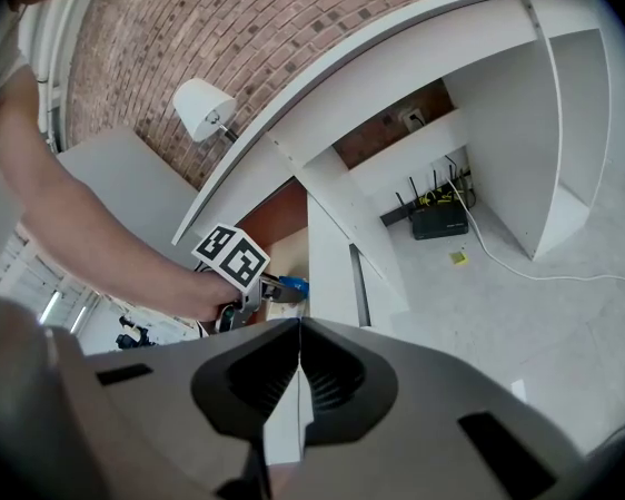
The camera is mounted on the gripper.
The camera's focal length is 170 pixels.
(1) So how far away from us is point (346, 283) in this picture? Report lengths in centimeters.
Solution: approximately 29 centimeters
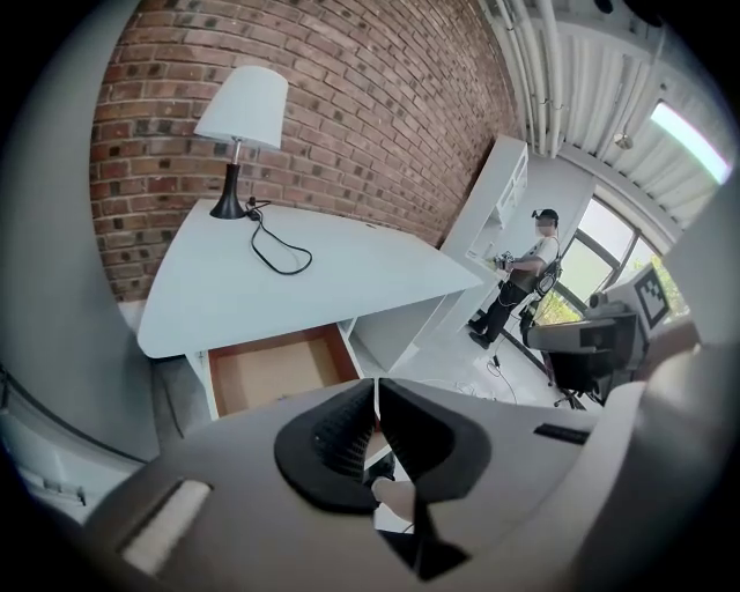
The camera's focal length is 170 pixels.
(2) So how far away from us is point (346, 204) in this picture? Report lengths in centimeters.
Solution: approximately 79 centimeters
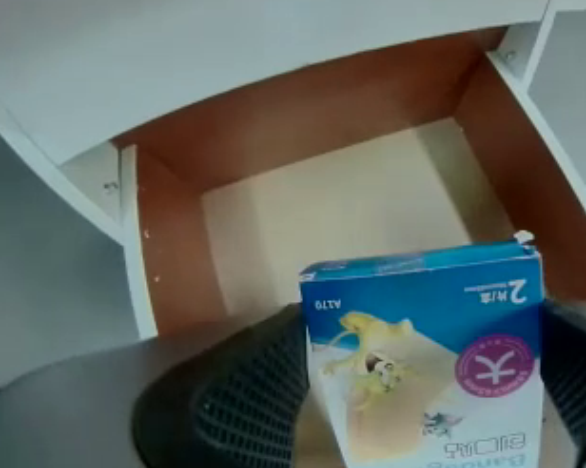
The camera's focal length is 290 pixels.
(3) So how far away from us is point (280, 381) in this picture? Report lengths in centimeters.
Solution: approximately 8 centimeters
